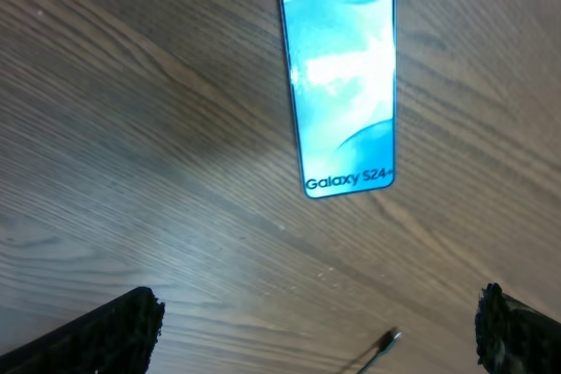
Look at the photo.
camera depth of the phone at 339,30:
0.221 m
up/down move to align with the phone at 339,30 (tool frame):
up: 0.067 m
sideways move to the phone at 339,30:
right: 0.011 m
